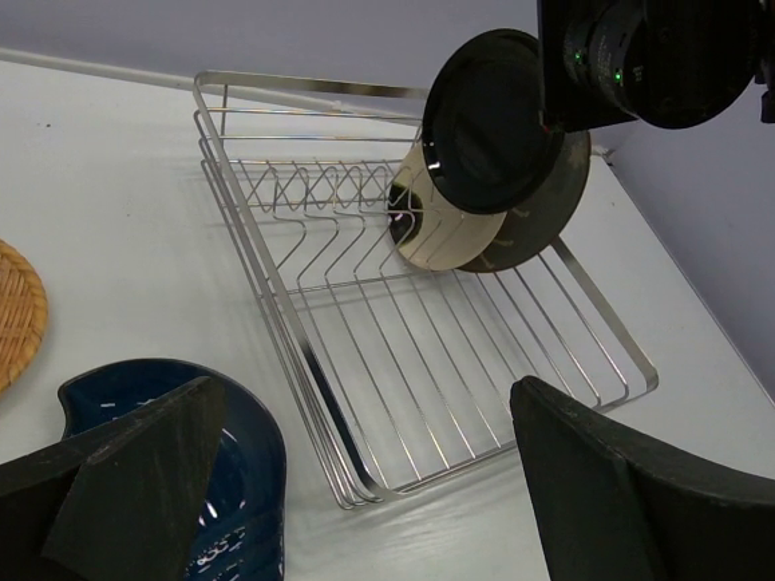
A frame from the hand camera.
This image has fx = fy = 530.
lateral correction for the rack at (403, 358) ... Right
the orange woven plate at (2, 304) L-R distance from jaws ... Left: 276 millimetres
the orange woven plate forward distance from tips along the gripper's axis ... 172 millimetres
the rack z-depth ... 508 millimetres
